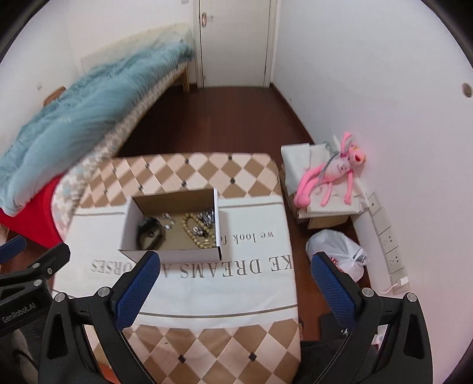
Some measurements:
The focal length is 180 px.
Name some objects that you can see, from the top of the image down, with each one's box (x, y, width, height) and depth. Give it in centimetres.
1. pink plush toy: [294, 132, 72, 76]; 64.2 cm
2. white cardboard box: [119, 189, 102, 74]; 34.6 cm
3. silver jewelry: [197, 208, 18, 20]; 37.6 cm
4. silver jewelry: [158, 213, 18, 17]; 38.2 cm
5. black wristwatch: [136, 217, 28, 33]; 35.8 cm
6. silver jewelry: [192, 226, 13, 11]; 35.7 cm
7. white plastic bag: [306, 229, 60, 53]; 60.2 cm

